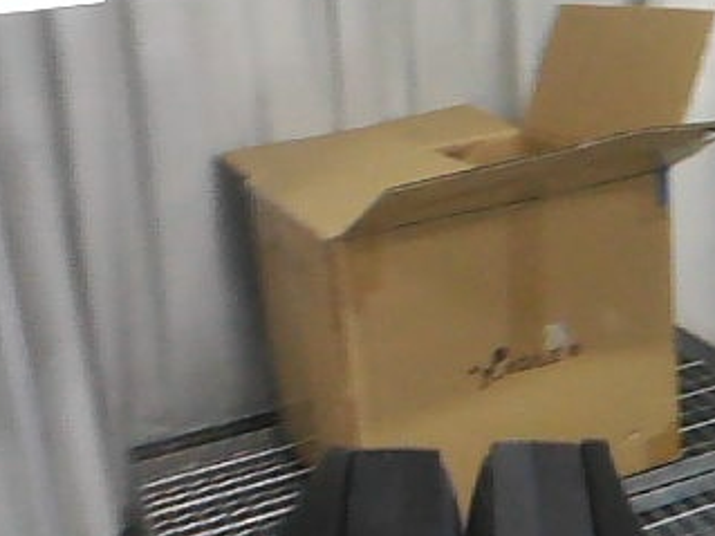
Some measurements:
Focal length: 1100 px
<question>From the camera, how far is pixel (200, 162)?
A. 12.4 ft
B. 6.3 ft</question>
<answer>B</answer>
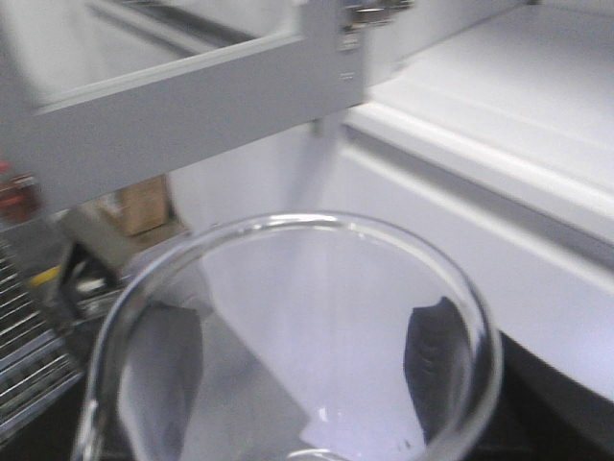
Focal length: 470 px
<question>From the camera, how far is pixel (238, 353)?
A. 0.7 ft
B. 0.2 ft
C. 0.4 ft
D. 0.1 ft</question>
<answer>C</answer>
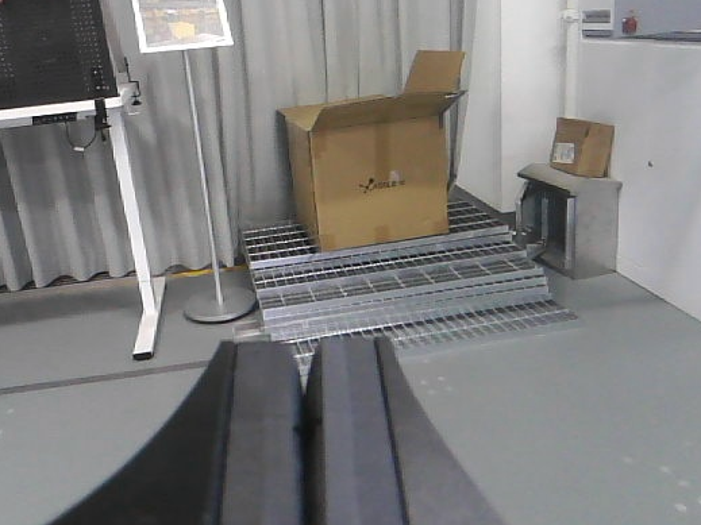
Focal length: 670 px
<question>From the camera, how far is pixel (191, 92)?
A. 7.3 ft
B. 14.9 ft
C. 61.9 ft
D. 30.3 ft</question>
<answer>A</answer>
